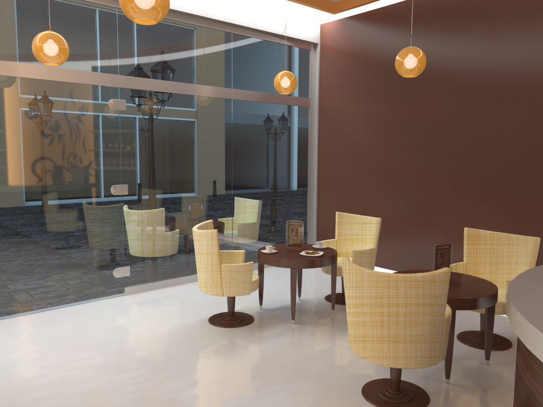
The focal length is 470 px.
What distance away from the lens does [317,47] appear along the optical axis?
751cm

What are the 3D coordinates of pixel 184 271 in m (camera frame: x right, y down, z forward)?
(-1.16, 0.90, 6.29)

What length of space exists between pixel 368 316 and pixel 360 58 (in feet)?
15.9

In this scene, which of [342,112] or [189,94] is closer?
[189,94]

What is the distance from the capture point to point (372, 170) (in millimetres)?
6877

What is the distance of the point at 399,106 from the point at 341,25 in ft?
5.55

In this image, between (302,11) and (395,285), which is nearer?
(395,285)

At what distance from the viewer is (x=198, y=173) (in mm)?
6310

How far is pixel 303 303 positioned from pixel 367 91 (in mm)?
3277

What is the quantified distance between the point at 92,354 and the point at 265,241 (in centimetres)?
353

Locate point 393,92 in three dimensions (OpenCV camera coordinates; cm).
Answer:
(169, -154, 652)

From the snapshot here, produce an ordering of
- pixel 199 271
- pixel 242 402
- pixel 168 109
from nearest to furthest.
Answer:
pixel 242 402 → pixel 199 271 → pixel 168 109

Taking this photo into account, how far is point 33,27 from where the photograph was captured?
4.86 m

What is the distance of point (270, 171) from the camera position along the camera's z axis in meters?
7.15

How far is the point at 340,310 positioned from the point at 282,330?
92 centimetres

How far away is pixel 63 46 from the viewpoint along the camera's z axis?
406 cm

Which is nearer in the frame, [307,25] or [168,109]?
[168,109]

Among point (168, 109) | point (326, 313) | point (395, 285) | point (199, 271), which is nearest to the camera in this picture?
point (395, 285)

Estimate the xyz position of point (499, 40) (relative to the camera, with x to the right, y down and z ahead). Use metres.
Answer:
(2.57, -1.84, 5.30)

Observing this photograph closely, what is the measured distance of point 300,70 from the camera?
739 centimetres

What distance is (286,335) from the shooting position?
4507 millimetres

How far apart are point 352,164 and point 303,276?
1866mm

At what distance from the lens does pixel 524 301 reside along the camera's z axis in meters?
2.02
